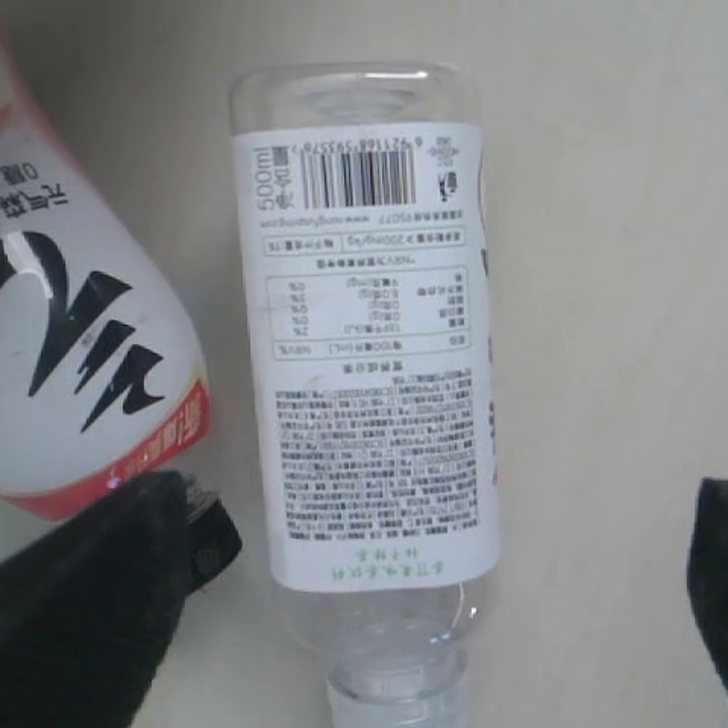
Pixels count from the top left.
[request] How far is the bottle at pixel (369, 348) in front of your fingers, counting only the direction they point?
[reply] roughly 5.9 centimetres
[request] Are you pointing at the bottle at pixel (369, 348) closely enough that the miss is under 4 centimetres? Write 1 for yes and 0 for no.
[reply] 1
